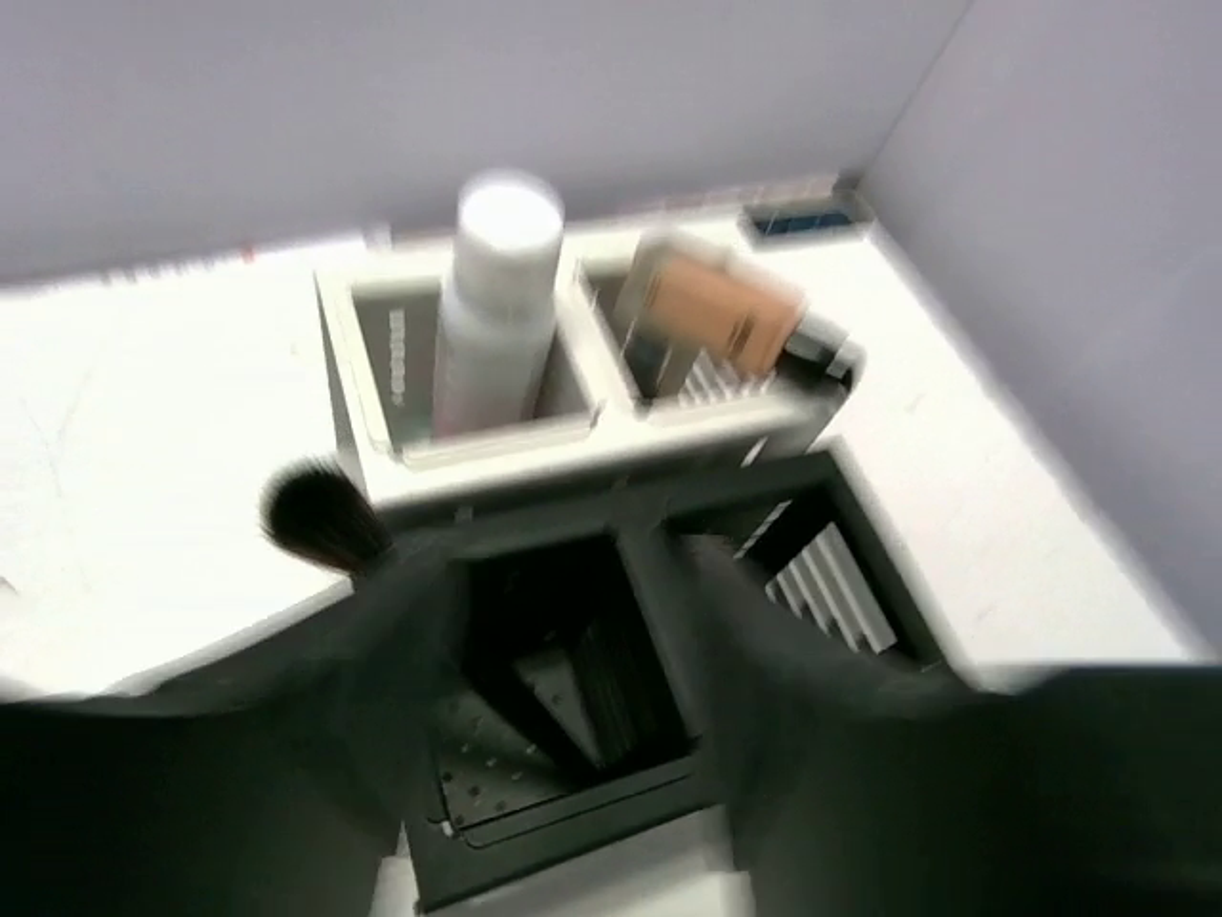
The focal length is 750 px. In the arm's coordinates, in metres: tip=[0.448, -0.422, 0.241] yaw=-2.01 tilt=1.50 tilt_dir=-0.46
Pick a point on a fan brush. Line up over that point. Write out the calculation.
Fan brush: pixel (319, 516)
Going straight down, the gripper lands at: (463, 777)
Error right in the picture ~ -0.056 m
Error up in the picture ~ 0.028 m
Picture right, in the arm's axes = (cos(yaw), sin(yaw)) = (cos(-2.01), sin(-2.01)) = (-0.425, -0.905)
Picture up, in the arm's axes = (-sin(yaw), cos(yaw)) = (0.905, -0.425)
Move = error right * picture right + error up * picture up = -0.056 * (-0.425, -0.905) + 0.028 * (0.905, -0.425) = (0.049, 0.039) m
New position = tip + move = (0.448, -0.422) + (0.049, 0.039) = (0.497, -0.383) m
Length of the move = sqrt(0.049**2 + 0.039**2) = 0.063 m
Already lined up (within 0.02 m)? 0.063 >= 0.02, so no
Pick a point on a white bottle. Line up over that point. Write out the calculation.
White bottle: pixel (499, 291)
Going straight down, the gripper lands at: (463, 777)
Error right in the picture ~ -0.018 m (measured in the arm's xy plane; from this camera angle, the point appears right of the landing spot)
Error up in the picture ~ 0.120 m
Picture right, in the arm's axes = (cos(yaw), sin(yaw)) = (cos(-2.01), sin(-2.01)) = (-0.425, -0.905)
Picture up, in the arm's axes = (-sin(yaw), cos(yaw)) = (0.905, -0.425)
Move = error right * picture right + error up * picture up = -0.018 * (-0.425, -0.905) + 0.120 * (0.905, -0.425) = (0.116, -0.035) m
New position = tip + move = (0.448, -0.422) + (0.116, -0.035) = (0.564, -0.457) m
Length of the move = sqrt(0.116**2 + (-0.035)**2) = 0.121 m
Already lined up (within 0.02 m)? 0.121 >= 0.02, so no
